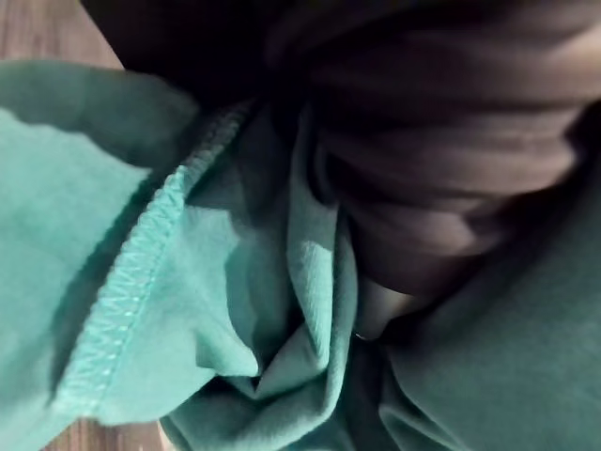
(1) Tell me the distance between the camera and pixel (177, 348). (in mm)
Solution: 66 mm
(2) How far is pixel (304, 105) located from pixel (515, 436)? (in mm)
Solution: 92 mm
(3) How far back from the lens is pixel (71, 178)? (in mm)
Solution: 67 mm
